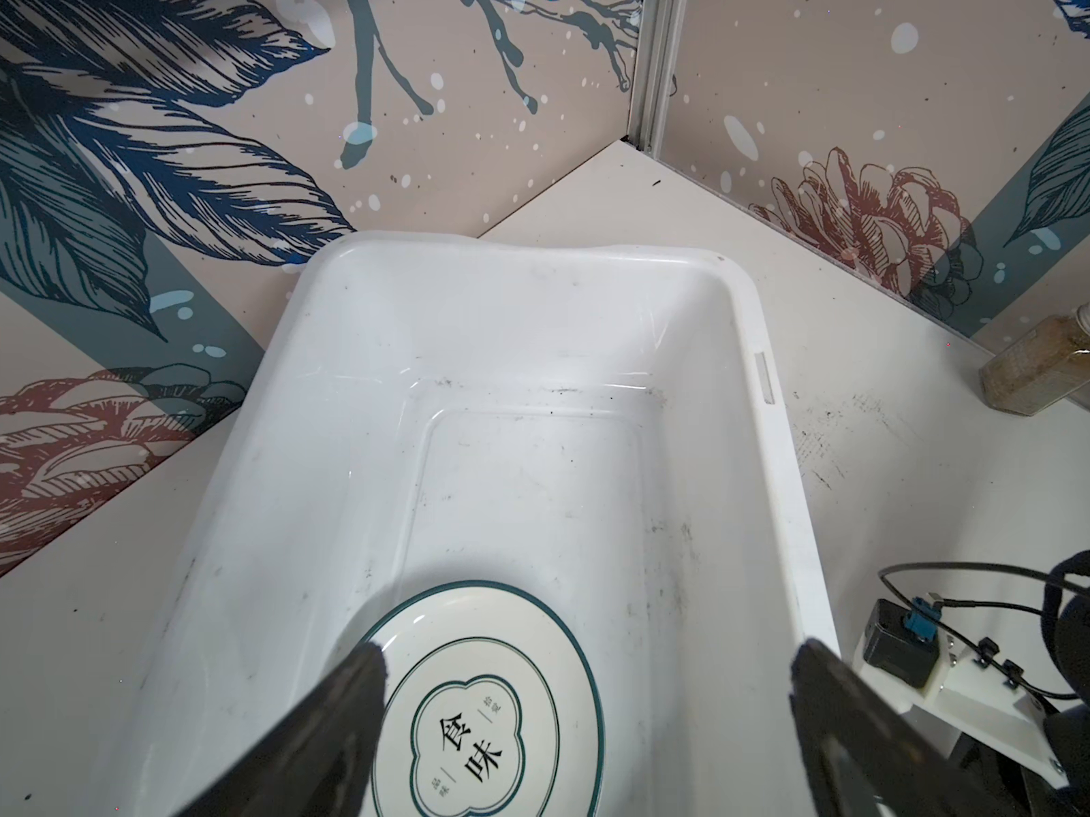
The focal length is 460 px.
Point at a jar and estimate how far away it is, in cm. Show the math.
Location: (1064, 353)
Edges: (1042, 321), (1079, 386)
Apparent span = √((1079 - 1042)² + (386 - 321)²) = 75 px
Real span ≈ 6.3 cm
Depth = focal length · real span / apparent span = 460 · 6.3 / 75 = 38.6 cm
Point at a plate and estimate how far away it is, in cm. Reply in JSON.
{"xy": [492, 727], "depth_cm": 30.1}
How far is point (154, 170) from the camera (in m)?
0.308
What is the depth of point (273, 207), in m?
0.377
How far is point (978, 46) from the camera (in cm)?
40.4
